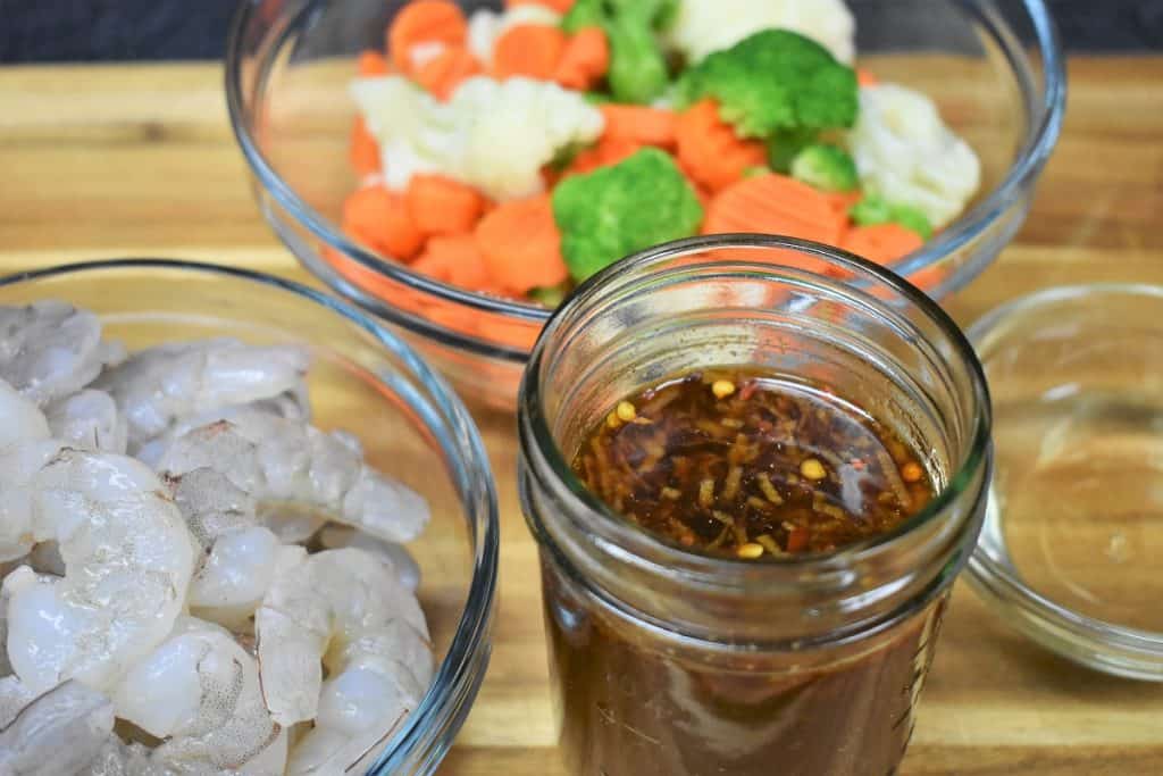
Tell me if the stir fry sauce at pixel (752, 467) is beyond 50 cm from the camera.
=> no
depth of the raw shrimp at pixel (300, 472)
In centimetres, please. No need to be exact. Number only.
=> 41
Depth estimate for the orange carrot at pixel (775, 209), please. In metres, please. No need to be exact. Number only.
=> 0.46
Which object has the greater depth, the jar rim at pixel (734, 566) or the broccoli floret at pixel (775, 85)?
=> broccoli floret
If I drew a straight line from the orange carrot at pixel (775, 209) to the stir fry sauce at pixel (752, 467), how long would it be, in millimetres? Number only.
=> 104
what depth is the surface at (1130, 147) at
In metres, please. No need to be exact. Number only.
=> 0.54
